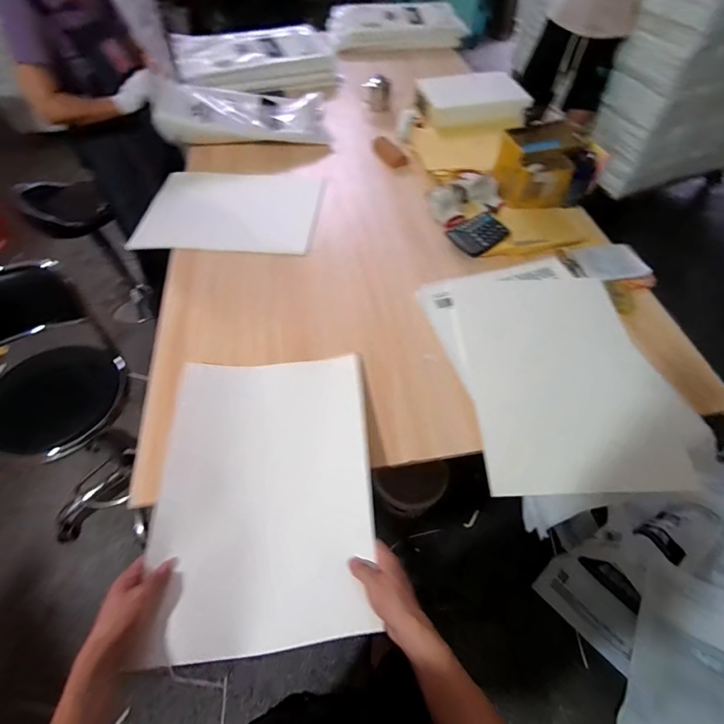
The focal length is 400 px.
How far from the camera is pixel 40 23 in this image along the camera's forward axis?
1110 mm

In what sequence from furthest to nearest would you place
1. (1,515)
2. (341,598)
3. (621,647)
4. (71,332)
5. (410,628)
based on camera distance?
(71,332), (1,515), (621,647), (341,598), (410,628)

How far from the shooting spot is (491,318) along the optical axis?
92.0cm

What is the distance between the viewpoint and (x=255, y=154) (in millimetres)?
1333

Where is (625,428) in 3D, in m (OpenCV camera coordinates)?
(0.509, 0.128, 0.764)

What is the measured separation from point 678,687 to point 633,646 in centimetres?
14.2

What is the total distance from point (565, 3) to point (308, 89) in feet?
4.450

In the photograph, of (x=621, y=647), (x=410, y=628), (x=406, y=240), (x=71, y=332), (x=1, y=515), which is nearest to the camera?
(x=410, y=628)

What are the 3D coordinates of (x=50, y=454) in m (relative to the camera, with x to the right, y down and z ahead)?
(-0.809, 0.239, 1.026)

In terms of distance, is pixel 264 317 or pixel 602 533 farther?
pixel 602 533

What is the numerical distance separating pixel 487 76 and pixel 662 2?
106.8cm

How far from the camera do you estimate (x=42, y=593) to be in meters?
1.362

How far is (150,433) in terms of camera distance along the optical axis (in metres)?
0.750

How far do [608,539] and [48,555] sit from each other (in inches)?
76.30

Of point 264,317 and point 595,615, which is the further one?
point 595,615

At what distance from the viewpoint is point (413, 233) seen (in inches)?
43.69

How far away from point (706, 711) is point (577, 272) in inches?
51.96

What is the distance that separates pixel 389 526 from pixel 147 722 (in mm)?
890

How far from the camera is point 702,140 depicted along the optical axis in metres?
1.974

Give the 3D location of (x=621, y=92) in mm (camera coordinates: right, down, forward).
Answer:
(1254, -1303, 1914)

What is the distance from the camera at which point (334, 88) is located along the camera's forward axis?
5.491ft

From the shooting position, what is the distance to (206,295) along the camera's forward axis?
99.5cm
